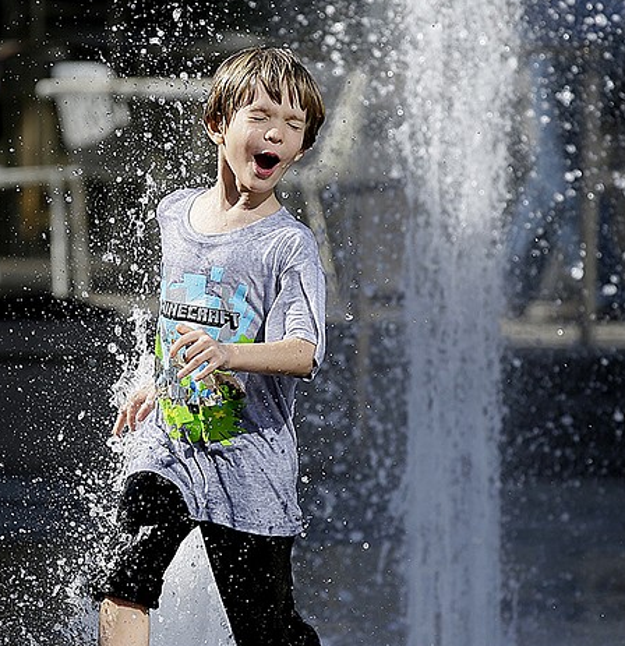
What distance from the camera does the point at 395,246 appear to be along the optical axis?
1915 centimetres

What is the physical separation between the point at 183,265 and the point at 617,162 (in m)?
13.2

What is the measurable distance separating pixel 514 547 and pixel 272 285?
7.53 m

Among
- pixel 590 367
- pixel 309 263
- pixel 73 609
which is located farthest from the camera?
pixel 590 367

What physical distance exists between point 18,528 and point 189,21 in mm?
11413

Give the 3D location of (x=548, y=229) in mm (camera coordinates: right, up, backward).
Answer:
(883, 349, -19655)

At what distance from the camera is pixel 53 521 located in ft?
49.4

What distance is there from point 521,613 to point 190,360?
596 centimetres

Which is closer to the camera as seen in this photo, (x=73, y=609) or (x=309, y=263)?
(x=309, y=263)

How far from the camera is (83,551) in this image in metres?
13.2

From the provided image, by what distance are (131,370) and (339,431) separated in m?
9.09

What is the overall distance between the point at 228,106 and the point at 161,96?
1193cm

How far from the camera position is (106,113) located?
23223 mm

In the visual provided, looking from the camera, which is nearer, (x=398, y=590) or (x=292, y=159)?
(x=292, y=159)

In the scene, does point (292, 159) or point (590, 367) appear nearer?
point (292, 159)

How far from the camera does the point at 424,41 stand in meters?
14.7

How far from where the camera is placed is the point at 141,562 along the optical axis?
8.31 metres

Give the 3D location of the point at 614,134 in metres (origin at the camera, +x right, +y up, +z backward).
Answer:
(1.24, 0.77, -21.64)

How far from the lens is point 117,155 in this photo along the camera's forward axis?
23.9m

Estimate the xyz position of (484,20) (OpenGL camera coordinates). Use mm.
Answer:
(487, 855, -14859)

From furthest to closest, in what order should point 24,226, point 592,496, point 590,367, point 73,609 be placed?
point 24,226 → point 590,367 → point 592,496 → point 73,609

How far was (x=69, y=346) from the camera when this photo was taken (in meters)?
18.4

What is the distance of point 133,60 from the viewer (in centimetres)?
2408
